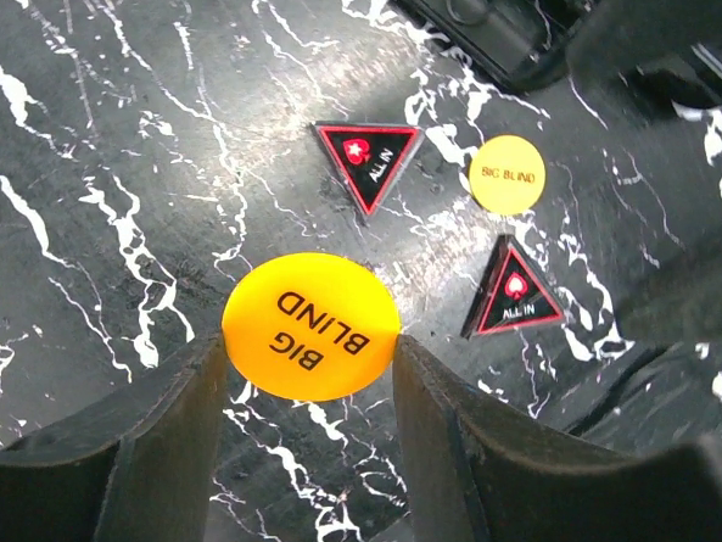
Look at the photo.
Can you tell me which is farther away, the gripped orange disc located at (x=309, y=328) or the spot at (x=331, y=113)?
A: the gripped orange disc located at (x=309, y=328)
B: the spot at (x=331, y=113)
B
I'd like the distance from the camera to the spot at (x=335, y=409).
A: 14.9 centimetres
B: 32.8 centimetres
B
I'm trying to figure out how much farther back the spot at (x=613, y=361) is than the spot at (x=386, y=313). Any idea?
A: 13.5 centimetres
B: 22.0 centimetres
B
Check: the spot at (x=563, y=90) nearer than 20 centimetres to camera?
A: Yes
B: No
B
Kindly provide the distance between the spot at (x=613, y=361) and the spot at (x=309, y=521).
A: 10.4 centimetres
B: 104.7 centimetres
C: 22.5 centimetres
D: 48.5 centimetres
C
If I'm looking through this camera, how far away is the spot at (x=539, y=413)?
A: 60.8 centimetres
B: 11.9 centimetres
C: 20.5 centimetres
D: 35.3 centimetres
D
